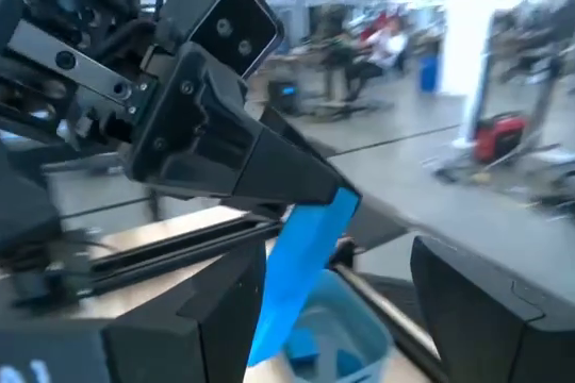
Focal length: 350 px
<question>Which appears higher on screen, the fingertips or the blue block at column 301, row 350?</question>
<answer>The fingertips</answer>
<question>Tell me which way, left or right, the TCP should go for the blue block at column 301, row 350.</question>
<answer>Left</answer>
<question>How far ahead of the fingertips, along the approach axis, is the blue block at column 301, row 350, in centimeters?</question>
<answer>21.1 centimeters</answer>
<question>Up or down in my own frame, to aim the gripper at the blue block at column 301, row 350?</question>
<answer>Down</answer>
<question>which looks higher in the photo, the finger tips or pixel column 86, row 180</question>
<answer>Pixel column 86, row 180</answer>
